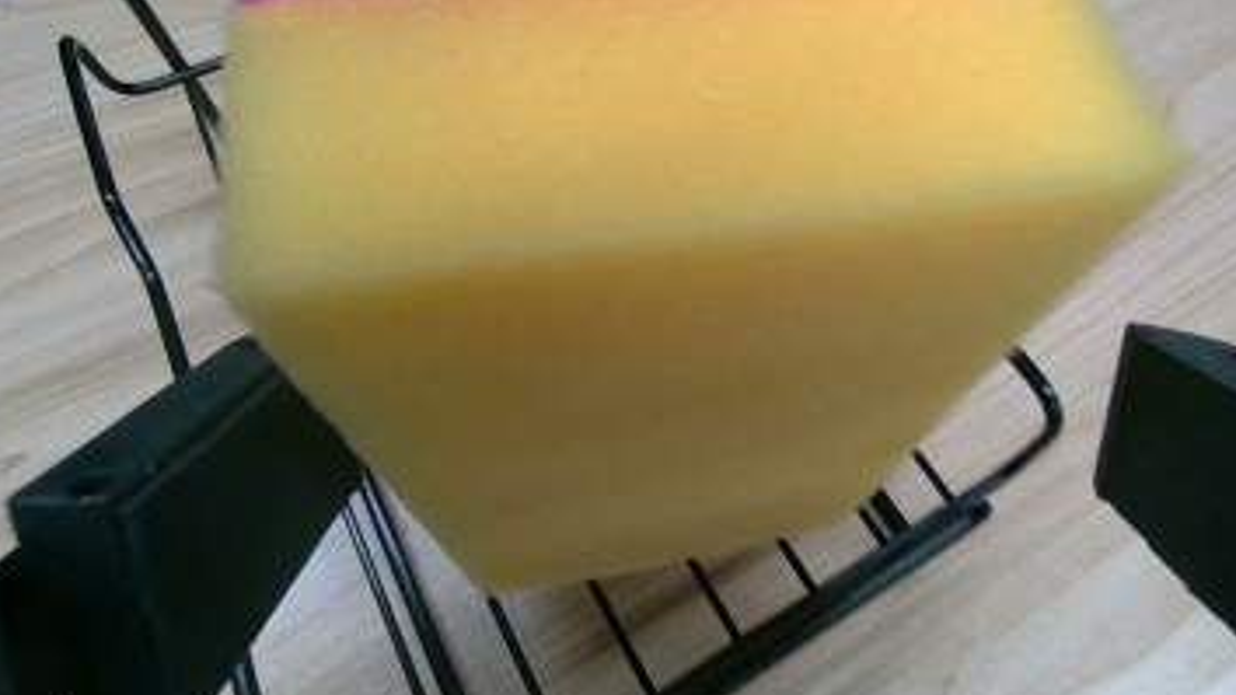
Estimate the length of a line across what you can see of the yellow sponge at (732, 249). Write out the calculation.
True size ≈ 6.7 cm
Edges: (223, 290), (1134, 217)
Size in pixels = √((1134 - 223)² + (290 - 217)²) = 914 px
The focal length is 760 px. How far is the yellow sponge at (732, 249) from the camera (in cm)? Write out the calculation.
Depth = focal length · true size / size in pixels = 760 · 6.7 / 914 = 5.6 cm
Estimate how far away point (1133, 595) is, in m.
0.176
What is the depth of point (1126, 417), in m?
0.085
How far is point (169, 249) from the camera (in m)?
0.212
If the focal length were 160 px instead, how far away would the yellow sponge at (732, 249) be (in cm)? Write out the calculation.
Depth = focal length · true size / size in pixels = 160 · 6.7 / 914 = 1.2 cm
